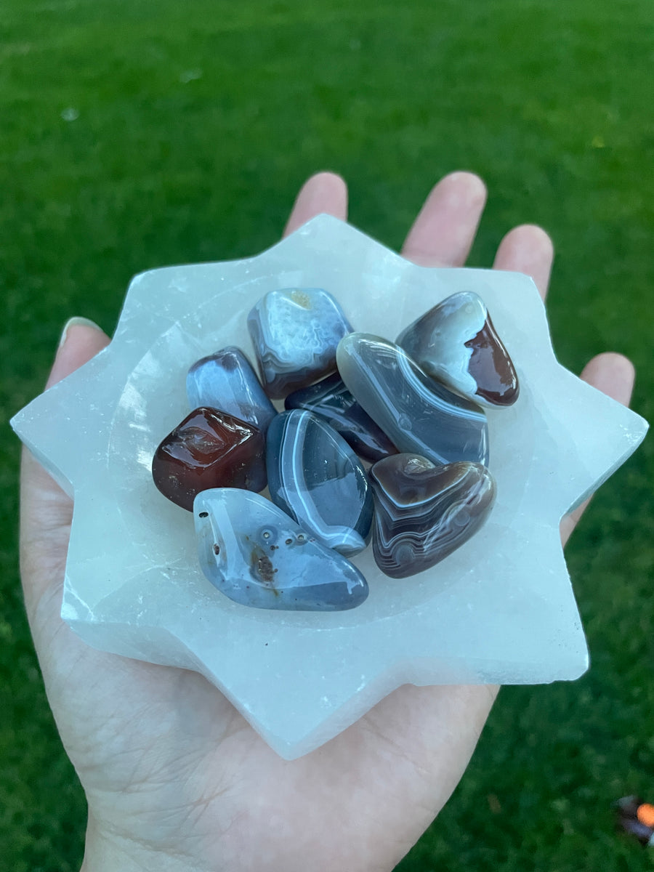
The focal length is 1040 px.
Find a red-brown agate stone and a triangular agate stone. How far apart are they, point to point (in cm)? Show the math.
Red-brown agate stone: at (209, 456), depth ≈ 20.7 cm
Triangular agate stone: at (426, 510), depth ≈ 20.1 cm
Difference in the image plane ≈ 4.4 cm
Depth difference = 20.7 − 20.1 = 0.6 cm
Straight-line distance = √(difference in the image plane² + depth difference²) = √(4.4² + 0.6²) = 4.4 cm
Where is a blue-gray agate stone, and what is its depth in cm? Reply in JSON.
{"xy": [269, 555], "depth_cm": 20.1}
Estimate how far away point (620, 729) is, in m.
0.27
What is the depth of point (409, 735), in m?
0.22
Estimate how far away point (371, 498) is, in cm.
21.3
